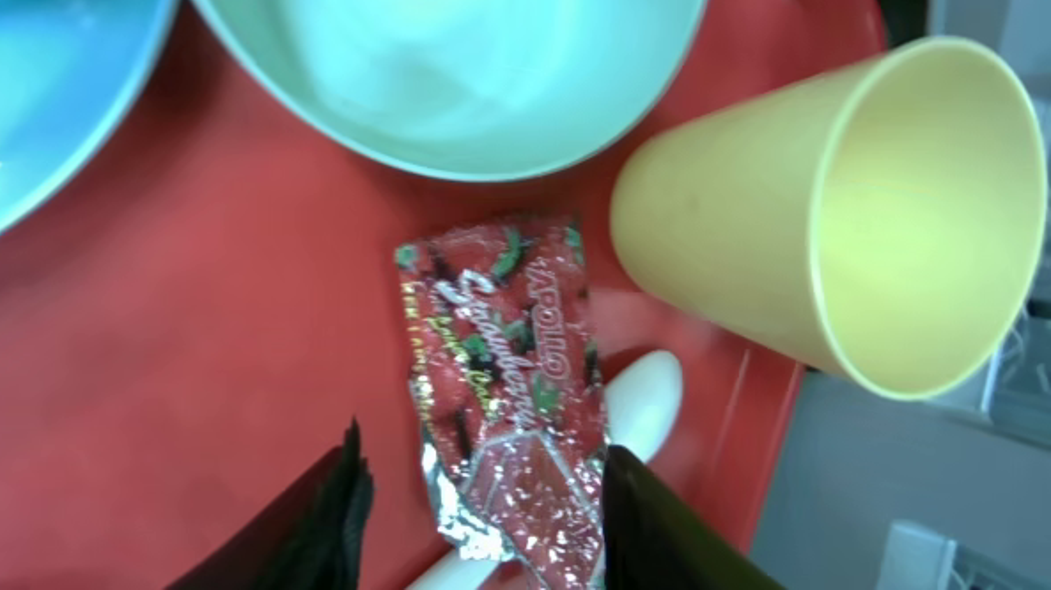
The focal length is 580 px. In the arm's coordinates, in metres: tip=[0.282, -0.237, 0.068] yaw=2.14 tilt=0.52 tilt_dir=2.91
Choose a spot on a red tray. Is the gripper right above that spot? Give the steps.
Red tray: at (162, 339)
Where the gripper would land: (378, 363)
Offset right in the picture ≈ -0.055 m
Offset up in the picture ≈ 0.011 m
Picture right, in the arm's axes = (cos(yaw), sin(yaw)) = (cos(2.14), sin(2.14)) = (-0.539, 0.842)
Picture up, in the arm's axes = (-sin(yaw), cos(yaw)) = (-0.842, -0.539)
Move = offset right × picture right + offset up × picture up = -0.055 × (-0.539, 0.842) + 0.011 × (-0.842, -0.539) = (0.020, -0.052) m
Target = tip + move = (0.282, -0.237) + (0.020, -0.052) = (0.302, -0.289) m
Distance to move = √(0.020² + (-0.052)²) = 0.056 m
Lined up (within 0.02 m)? 0.056 ≥ 0.02, so no
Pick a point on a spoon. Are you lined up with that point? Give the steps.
Spoon: at (644, 392)
Where the gripper would land: (378, 363)
Offset right in the picture ≈ 0.087 m
Offset up in the picture ≈ -0.015 m
Picture right, in the arm's axes = (cos(yaw), sin(yaw)) = (cos(2.14), sin(2.14)) = (-0.539, 0.842)
Picture up, in the arm's axes = (-sin(yaw), cos(yaw)) = (-0.842, -0.539)
Move = offset right × picture right + offset up × picture up = 0.087 × (-0.539, 0.842) + (-0.015) × (-0.842, -0.539) = (-0.034, 0.081) m
Target = tip + move = (0.282, -0.237) + (-0.034, 0.081) = (0.248, -0.156) m
Distance to move = √((-0.034)² + 0.081²) = 0.088 m
Lined up (within 0.02 m)? 0.088 ≥ 0.02, so no
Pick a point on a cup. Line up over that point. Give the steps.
Cup: at (793, 218)
Where the gripper would land: (378, 363)
Offset right in the picture ≈ 0.064 m
Offset up in the picture ≈ 0.044 m
Picture right, in the arm's axes = (cos(yaw), sin(yaw)) = (cos(2.14), sin(2.14)) = (-0.539, 0.842)
Picture up, in the arm's axes = (-sin(yaw), cos(yaw)) = (-0.842, -0.539)
Move = offset right × picture right + offset up × picture up = 0.064 × (-0.539, 0.842) + 0.044 × (-0.842, -0.539) = (-0.072, 0.030) m
Target = tip + move = (0.282, -0.237) + (-0.072, 0.030) = (0.210, -0.207) m
Distance to move = √((-0.072)² + 0.030²) = 0.078 m
Already lined up (within 0.02 m)? 0.078 ≥ 0.02, so no
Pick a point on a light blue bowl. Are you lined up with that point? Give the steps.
Light blue bowl: at (32, 75)
Where the gripper would land: (378, 363)
Offset right in the picture ≈ -0.077 m
Offset up in the picture ≈ 0.074 m
Picture right, in the arm's axes = (cos(yaw), sin(yaw)) = (cos(2.14), sin(2.14)) = (-0.539, 0.842)
Picture up, in the arm's axes = (-sin(yaw), cos(yaw)) = (-0.842, -0.539)
Move = offset right × picture right + offset up × picture up = -0.077 × (-0.539, 0.842) + 0.074 × (-0.842, -0.539) = (-0.021, -0.105) m
Target = tip + move = (0.282, -0.237) + (-0.021, -0.105) = (0.261, -0.342) m
Distance to move = √((-0.021)² + (-0.105)²) = 0.107 m
Lined up (within 0.02 m)? 0.107 ≥ 0.02, so no
